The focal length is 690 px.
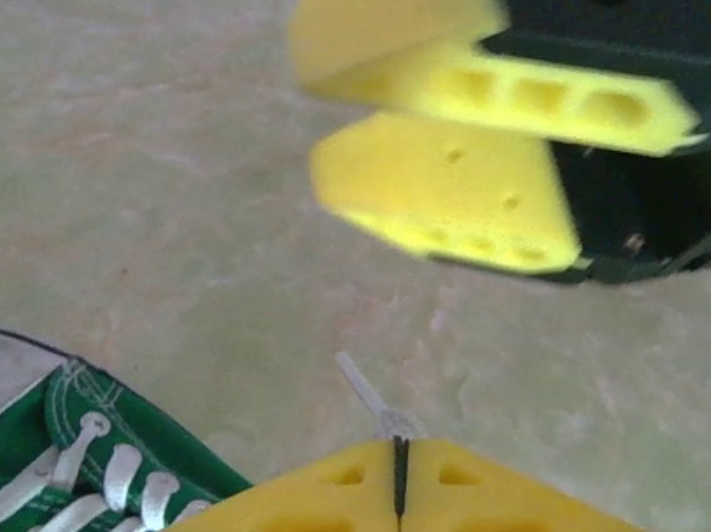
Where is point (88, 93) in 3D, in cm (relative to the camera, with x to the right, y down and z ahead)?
(-16.4, -10.6, 42.5)

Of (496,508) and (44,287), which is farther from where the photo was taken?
(44,287)

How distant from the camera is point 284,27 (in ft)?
1.83

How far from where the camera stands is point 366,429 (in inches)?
11.47

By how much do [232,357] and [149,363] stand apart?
34mm

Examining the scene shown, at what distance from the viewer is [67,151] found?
38.1 cm

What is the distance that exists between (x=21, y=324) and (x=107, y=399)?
81mm

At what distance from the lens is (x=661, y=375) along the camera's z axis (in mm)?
351

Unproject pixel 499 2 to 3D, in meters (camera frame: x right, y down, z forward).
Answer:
(0.019, -0.034, 0.087)

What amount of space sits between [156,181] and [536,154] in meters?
0.27

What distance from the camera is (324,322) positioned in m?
0.33

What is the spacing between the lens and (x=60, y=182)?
361 mm

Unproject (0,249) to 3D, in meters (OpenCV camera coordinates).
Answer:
(-0.161, -0.008, 0.320)

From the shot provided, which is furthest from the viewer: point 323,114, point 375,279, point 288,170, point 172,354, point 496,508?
point 323,114

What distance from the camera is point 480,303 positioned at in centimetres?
36.2

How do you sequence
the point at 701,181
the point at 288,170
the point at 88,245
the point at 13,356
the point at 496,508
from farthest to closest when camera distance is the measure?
the point at 288,170 > the point at 88,245 > the point at 13,356 > the point at 701,181 > the point at 496,508

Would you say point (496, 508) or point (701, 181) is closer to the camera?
point (496, 508)

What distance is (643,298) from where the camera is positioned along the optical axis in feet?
1.30

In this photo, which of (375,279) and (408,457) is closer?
(408,457)

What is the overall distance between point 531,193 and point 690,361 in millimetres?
260

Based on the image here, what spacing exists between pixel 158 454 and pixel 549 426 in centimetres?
17.3

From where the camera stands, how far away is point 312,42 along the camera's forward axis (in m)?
0.11

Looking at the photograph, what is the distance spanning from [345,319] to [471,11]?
25.4 centimetres
